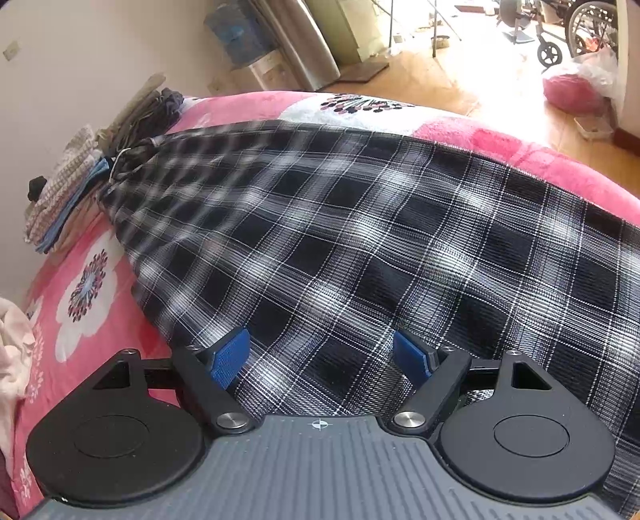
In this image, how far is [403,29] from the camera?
1.556 metres

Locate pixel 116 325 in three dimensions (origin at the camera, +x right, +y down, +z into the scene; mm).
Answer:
(-242, 72, 292)

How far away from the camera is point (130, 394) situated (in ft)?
0.206

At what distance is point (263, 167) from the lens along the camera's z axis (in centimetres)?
29.8

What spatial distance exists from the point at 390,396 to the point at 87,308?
42.7 cm

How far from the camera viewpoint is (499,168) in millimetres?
186

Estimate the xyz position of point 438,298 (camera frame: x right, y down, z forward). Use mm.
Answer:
(66, 20, 161)

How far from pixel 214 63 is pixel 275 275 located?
1742 millimetres

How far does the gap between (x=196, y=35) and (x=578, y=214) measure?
1851mm

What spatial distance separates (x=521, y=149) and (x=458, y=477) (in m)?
0.252

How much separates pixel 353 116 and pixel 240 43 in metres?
1.444

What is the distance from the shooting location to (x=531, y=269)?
0.477 feet

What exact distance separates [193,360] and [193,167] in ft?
1.177

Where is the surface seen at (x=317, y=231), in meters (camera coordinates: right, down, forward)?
(-0.003, -0.024, 0.222)

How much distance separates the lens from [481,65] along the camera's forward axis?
3.818 feet

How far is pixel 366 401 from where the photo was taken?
147 mm

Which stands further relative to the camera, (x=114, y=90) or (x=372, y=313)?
(x=114, y=90)

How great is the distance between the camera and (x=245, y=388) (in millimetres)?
177

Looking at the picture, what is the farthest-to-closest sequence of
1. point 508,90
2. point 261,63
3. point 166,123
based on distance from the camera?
point 261,63 → point 508,90 → point 166,123

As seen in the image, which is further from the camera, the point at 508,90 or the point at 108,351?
the point at 508,90

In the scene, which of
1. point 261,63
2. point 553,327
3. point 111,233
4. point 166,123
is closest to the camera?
point 553,327

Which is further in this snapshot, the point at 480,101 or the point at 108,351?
the point at 480,101

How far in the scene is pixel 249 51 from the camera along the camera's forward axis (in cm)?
128.4
